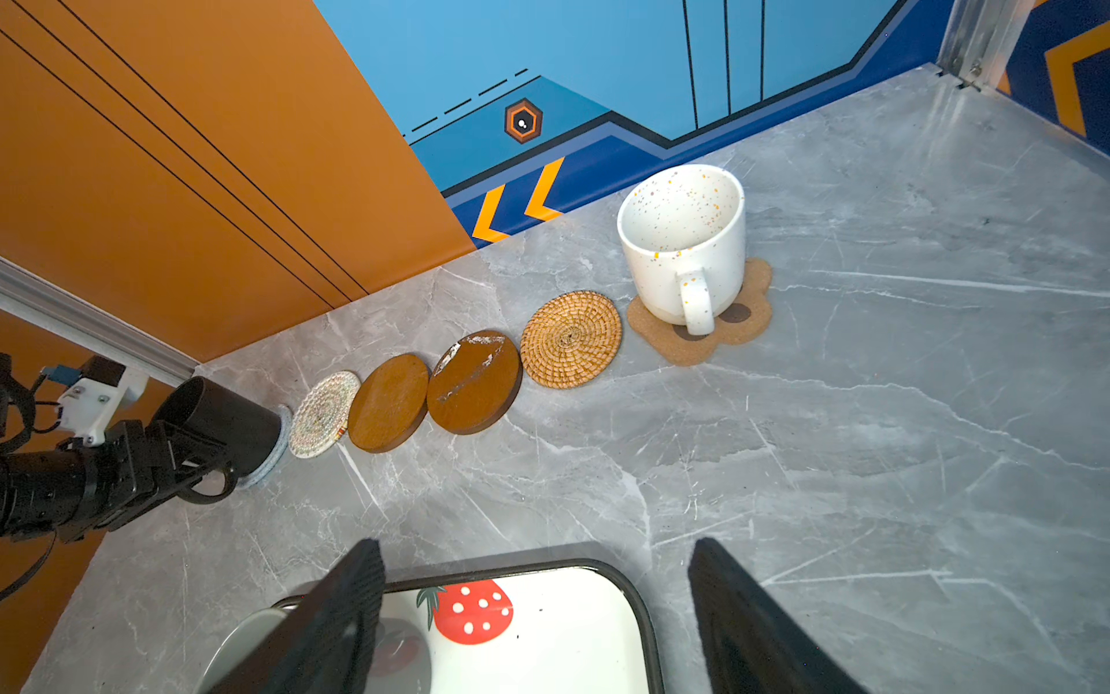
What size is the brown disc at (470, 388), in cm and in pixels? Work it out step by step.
Actual size ≈ 10.8 cm
Opposite edges: (445, 429), (504, 334)
Apparent size = √((504 - 445)² + (429 - 334)²) = 112 px
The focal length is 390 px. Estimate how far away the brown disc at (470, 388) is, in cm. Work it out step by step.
Depth = focal length × actual size / apparent size = 390 × 10.8 / 112 = 37.6 cm
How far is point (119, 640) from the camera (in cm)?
42.2
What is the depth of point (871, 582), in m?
0.218
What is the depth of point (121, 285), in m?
0.592
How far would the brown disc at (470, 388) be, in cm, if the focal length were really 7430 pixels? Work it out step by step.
Depth = focal length × actual size / apparent size = 7430 × 10.8 / 112 = 716.5 cm
